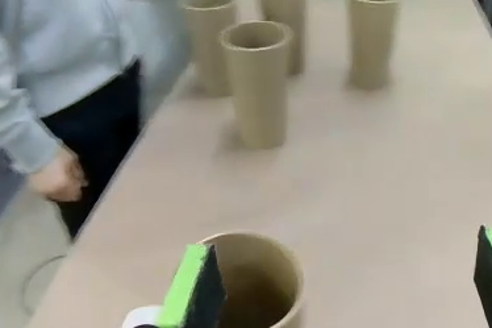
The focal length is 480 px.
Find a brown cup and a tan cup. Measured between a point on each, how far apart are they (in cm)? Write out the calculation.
Brown cup: pixel (372, 3), depth ≈ 69.7 cm
Tan cup: pixel (255, 75), depth ≈ 58.1 cm
Difference in the image plane ≈ 19.9 cm
Depth difference = 69.7 - 58.1 = 11.6 cm
Total distance = sqrt(difference in the image plane^2 + depth difference^2) = sqrt(19.9^2 + 11.6^2) = 23.0 cm
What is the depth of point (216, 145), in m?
0.670
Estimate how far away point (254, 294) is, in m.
0.335
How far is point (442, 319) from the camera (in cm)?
42.7
